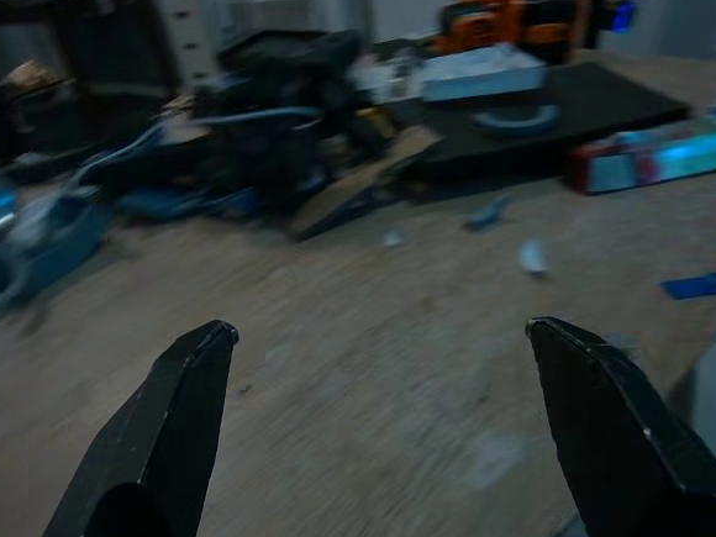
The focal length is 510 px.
Determine whether the point at <310, 348> or the point at <196, 241> is closer to the camera. Reply in plain English. When the point at <310, 348> and the point at <196, 241> are compared by distance to the camera, the closer is the point at <310, 348>.
what depth is the point at <512, 311> at
In millimeters, please. A rough figure will do. Reply in plain English. The distance between the camera and the point at <512, 311> comes out to 312 mm.
depth from camera for the point at <684, 153>
In millimeters, please. A rough figure will do. Reply in plain English. The point at <684, 153> sits 402 mm from the camera.
